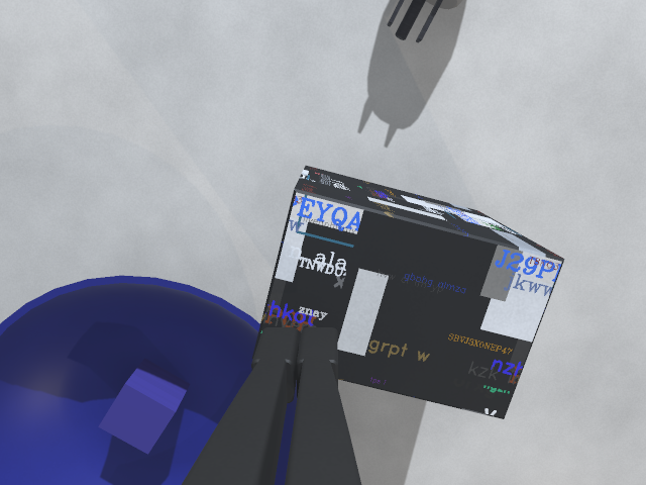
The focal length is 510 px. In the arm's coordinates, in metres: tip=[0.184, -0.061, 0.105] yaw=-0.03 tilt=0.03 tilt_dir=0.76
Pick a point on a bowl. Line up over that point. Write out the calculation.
Bowl: pixel (91, 363)
Going straight down, the gripper lands at: (302, 331)
Gap right in the image ~ -0.105 m
Gap up in the image ~ -0.050 m
Image right, in the arm's axes = (cos(yaw), sin(yaw)) = (cos(-0.03), sin(-0.03)) = (1.000, -0.030)
Image up, in the arm's axes = (-sin(yaw), cos(yaw)) = (0.030, 1.000)
Move = gap right * image right + gap up * image up = -0.105 * (1.000, -0.030) + (-0.050) * (0.030, 1.000) = (-0.106, -0.047) m
New position = tip + move = (0.184, -0.061) + (-0.106, -0.047) = (0.078, -0.108) m
Distance to move = sqrt((-0.106)**2 + (-0.047)**2) = 0.116 m
Lined up before moving (within 0.02 m)? 0.116 >= 0.02, so no
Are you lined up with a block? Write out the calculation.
Block: pixel (144, 405)
Going straight down, the gripper lands at: (302, 331)
Gap right in the image ~ -0.071 m
Gap up in the image ~ -0.058 m
Image right, in the arm's axes = (cos(yaw), sin(yaw)) = (cos(-0.03), sin(-0.03)) = (1.000, -0.030)
Image up, in the arm's axes = (-sin(yaw), cos(yaw)) = (0.030, 1.000)
Move = gap right * image right + gap up * image up = -0.071 * (1.000, -0.030) + (-0.058) * (0.030, 1.000) = (-0.073, -0.056) m
New position = tip + move = (0.184, -0.061) + (-0.073, -0.056) = (0.111, -0.117) m
Distance to move = sqrt((-0.073)**2 + (-0.056)**2) = 0.092 m
Lined up (within 0.02 m)? 0.092 >= 0.02, so no
